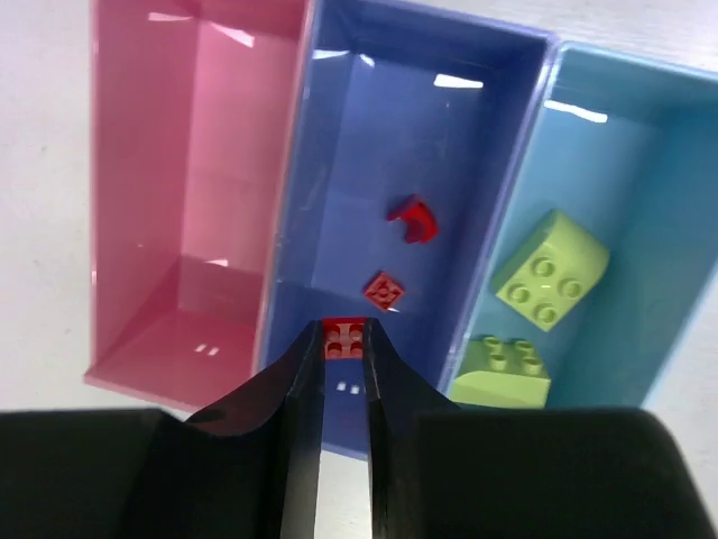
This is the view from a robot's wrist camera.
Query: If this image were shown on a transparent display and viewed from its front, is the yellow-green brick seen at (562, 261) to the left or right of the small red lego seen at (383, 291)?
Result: Right.
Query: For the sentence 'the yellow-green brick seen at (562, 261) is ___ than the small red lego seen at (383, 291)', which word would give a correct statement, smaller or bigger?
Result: Bigger.
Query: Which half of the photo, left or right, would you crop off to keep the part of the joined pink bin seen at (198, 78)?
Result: Right.
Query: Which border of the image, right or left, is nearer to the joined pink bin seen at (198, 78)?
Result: Left.
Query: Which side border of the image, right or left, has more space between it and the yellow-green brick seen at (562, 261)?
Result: Left.
